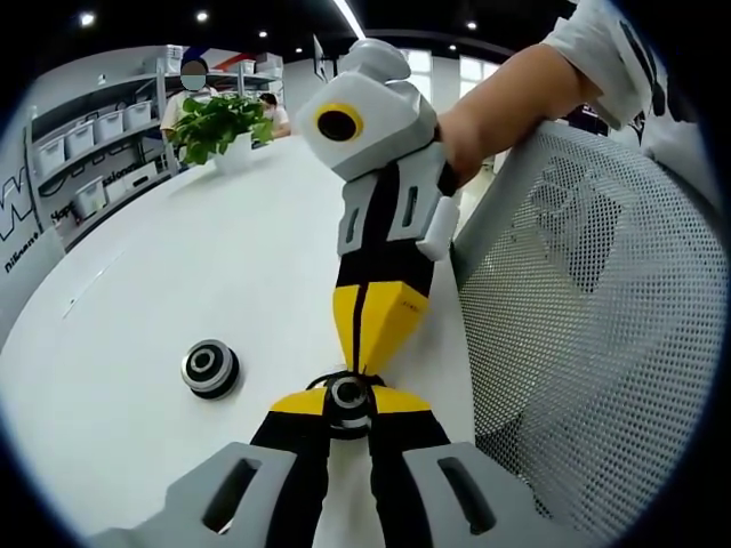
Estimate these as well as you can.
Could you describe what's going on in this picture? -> Yellow-tipped grippers are meeting around a small round black and silver part on a white table, with a mesh basket to the right and shelves and people in the background.
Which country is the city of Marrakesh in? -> Marrakesh is in Morocco.
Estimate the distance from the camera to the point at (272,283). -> 8.7in
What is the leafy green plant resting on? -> The white table.
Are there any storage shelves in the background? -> Yes, there are shelves holding bins on the left side of the room.
